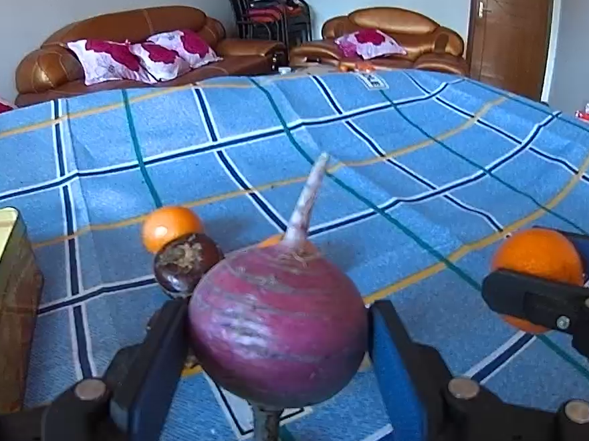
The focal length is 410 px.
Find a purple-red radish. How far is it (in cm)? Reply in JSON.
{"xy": [275, 317], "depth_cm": 9.6}
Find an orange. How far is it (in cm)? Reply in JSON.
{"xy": [547, 254], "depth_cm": 13.9}
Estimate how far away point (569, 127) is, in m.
0.389
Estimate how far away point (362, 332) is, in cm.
10.4
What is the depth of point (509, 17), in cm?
334.6
